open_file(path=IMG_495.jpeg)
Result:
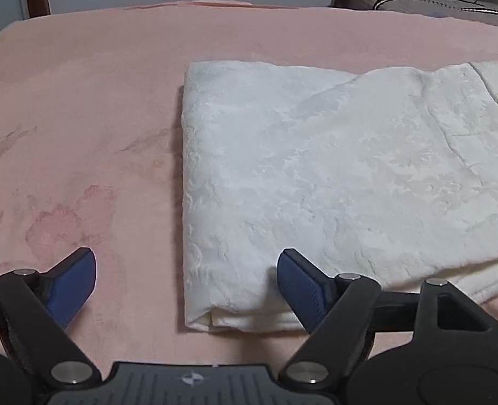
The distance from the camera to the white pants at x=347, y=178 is 22.0 cm.
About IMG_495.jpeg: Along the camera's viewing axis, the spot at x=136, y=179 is 25.1 cm out.
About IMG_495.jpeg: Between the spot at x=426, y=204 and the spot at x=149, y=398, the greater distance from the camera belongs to the spot at x=426, y=204.
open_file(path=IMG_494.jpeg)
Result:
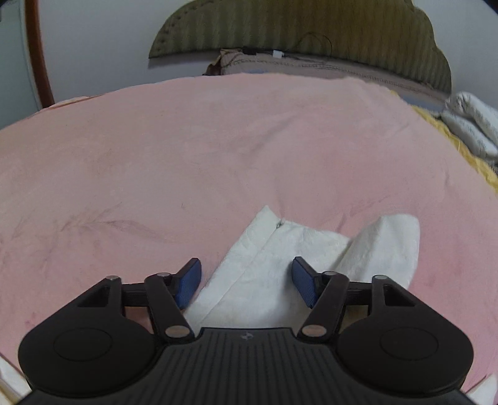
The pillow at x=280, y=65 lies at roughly 81.9 cm from the camera.
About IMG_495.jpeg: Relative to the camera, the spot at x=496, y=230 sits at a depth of 18.6 cm.
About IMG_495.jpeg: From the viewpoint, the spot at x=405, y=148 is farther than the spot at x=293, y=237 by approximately 8.1 cm.
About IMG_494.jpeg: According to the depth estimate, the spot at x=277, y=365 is 4.4 cm from the camera.
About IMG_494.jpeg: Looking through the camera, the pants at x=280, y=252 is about 14.8 cm away.
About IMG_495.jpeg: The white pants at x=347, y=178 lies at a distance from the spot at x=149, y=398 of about 18.3 cm.
